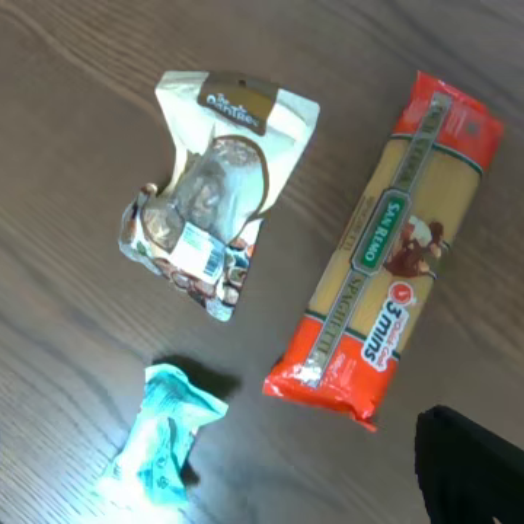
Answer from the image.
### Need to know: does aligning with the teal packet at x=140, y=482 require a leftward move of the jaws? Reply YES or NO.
YES

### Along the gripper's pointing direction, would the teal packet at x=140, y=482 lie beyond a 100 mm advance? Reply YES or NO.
YES

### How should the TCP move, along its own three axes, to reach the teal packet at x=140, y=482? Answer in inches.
left by 2 in; down by 10 in; forward by 7 in

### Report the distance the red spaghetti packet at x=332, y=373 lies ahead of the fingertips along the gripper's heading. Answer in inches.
9 in

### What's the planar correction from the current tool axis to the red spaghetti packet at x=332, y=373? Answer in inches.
right by 4 in; down by 7 in

